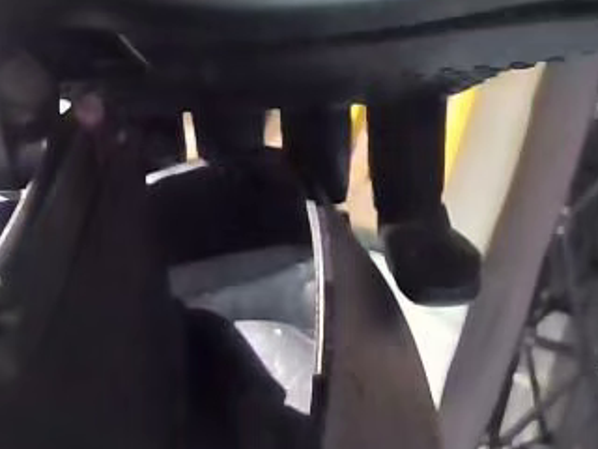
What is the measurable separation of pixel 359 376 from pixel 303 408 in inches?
0.42

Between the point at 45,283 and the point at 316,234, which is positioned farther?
the point at 316,234

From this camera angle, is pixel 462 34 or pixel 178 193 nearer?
pixel 462 34

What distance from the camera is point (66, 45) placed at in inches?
2.32

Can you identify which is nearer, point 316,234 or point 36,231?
point 36,231

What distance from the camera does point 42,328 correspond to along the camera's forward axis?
54mm

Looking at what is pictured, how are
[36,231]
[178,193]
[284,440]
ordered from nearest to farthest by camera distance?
[36,231] < [284,440] < [178,193]

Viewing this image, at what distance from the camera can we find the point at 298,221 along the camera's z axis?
0.114m

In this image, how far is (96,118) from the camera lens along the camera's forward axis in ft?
0.212

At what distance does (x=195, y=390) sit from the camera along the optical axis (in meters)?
0.084

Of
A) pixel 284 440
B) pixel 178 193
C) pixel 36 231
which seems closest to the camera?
pixel 36 231

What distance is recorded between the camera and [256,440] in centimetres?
8.0

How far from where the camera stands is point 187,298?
0.108 metres

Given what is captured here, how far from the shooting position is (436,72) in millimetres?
76

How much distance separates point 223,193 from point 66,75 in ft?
0.168

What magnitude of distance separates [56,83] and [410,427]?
0.066 m

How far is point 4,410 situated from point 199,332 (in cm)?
4.1

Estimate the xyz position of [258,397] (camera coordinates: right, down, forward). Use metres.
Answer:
(-0.006, 0.025, 0.083)

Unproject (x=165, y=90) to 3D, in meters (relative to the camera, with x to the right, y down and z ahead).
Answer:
(-0.017, -0.017, 0.071)

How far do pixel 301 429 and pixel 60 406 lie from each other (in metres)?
0.033

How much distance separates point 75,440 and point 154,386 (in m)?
0.013

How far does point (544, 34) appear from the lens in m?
0.071

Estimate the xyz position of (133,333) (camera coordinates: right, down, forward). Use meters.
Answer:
(-0.021, 0.014, 0.069)
